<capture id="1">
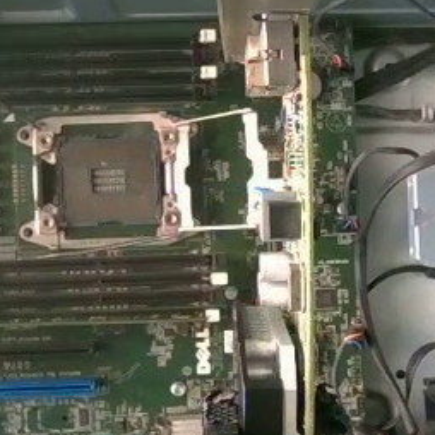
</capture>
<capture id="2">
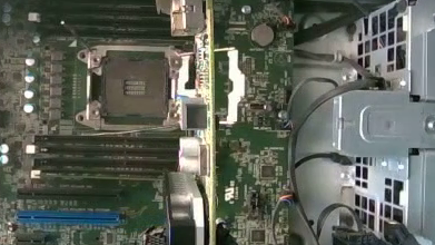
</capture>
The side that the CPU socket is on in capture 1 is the left.
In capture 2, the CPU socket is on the left.
